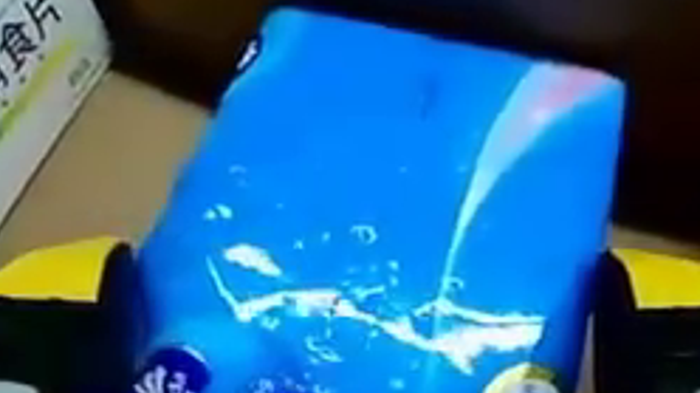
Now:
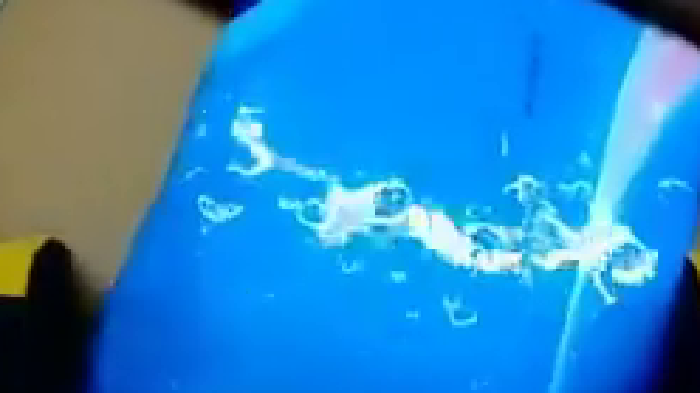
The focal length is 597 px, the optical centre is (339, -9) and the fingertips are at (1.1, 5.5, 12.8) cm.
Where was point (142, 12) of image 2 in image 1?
[175, 120]
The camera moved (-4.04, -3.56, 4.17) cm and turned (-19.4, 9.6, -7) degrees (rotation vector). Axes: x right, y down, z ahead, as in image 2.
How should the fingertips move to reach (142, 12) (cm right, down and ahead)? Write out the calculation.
In image 1: (175, 120)
Lens distortion: small
Corrected for the turn = (175, 120) rotated by (19.4, -9.6, 7) degrees = (60, -111)
Disparity in y = -111 - 12 = -123 px
Pixels from centre = -111 - (-9) = -102 px
Depth = (focal length × move down - pixels from centre × move ahead) / disparity = (597 × (-3.56) - (-102) × 4.17) / (-123) = (-2125.32 - (-425.34)) / (-123) = -1699.98 / (-123) = 13.8 cm
Right of the camera = (x - centre x) × depth / focal length = (142 - 339) × 13.8 / 597 = -4.6 cm
Down from the camera = (y - centre y) × depth / focal length = (12 - (-9)) × 13.8 / 597 = 0.5 cm
Offset = (right, down, depth) - fingertips = (-4.6, 0.5, 13.8) - (1.1, 5.5, 12.8) = (-5.7, -5.0, 1.0) cm
Would the fingertips close on that exact spot? no
